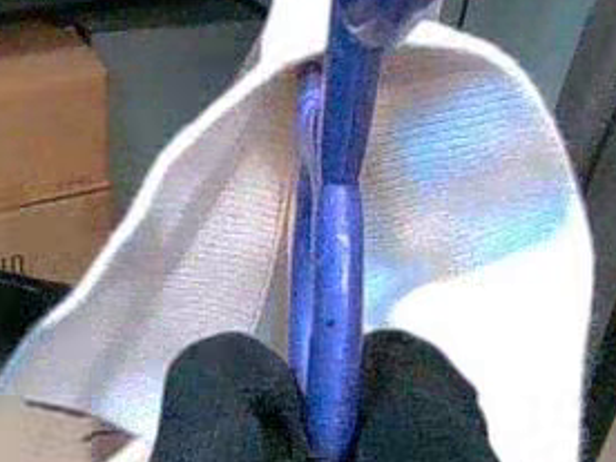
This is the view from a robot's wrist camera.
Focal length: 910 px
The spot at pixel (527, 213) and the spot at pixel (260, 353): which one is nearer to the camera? the spot at pixel (260, 353)
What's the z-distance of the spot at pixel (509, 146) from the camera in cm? about 12.7 centimeters
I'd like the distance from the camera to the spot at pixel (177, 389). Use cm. about 8.0 centimeters
